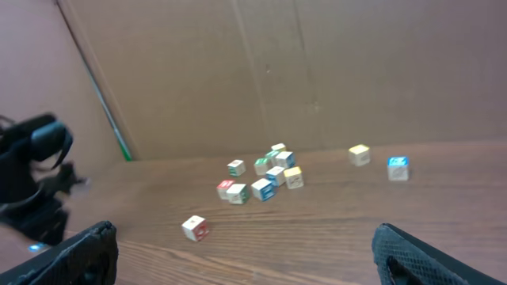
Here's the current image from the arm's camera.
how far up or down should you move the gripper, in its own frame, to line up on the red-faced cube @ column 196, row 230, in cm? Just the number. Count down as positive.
+24.8

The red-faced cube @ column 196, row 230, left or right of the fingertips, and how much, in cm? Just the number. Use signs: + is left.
+9.6

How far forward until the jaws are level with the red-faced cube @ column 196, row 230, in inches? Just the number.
10.3

